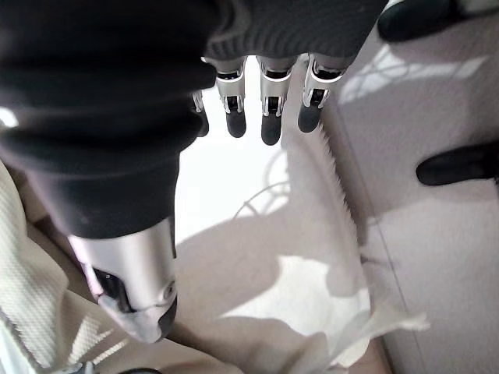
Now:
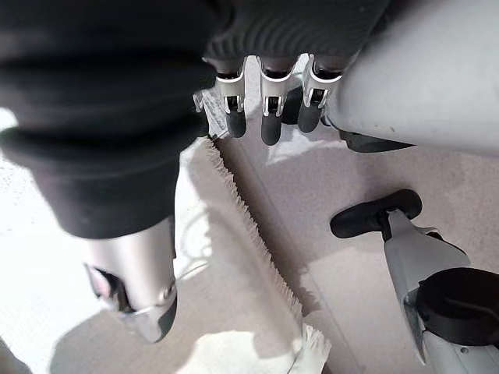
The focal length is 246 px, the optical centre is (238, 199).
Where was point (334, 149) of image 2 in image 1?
[443, 76]
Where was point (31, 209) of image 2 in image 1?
hidden
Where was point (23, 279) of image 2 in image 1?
hidden
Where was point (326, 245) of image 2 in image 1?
[405, 193]
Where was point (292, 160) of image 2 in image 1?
[386, 89]
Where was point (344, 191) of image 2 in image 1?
[444, 130]
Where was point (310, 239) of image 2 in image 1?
[387, 185]
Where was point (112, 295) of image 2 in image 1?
on the gripper
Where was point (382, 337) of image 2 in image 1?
[446, 297]
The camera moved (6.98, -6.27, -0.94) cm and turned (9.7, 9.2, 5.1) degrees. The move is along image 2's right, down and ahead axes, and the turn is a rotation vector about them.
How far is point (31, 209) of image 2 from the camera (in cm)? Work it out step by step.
Match in image 1: hidden, so can't triangulate
Depth by eye: about 28.3 cm
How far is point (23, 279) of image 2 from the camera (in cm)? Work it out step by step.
Match in image 1: hidden, so can't triangulate
Depth by eye: about 27.8 cm
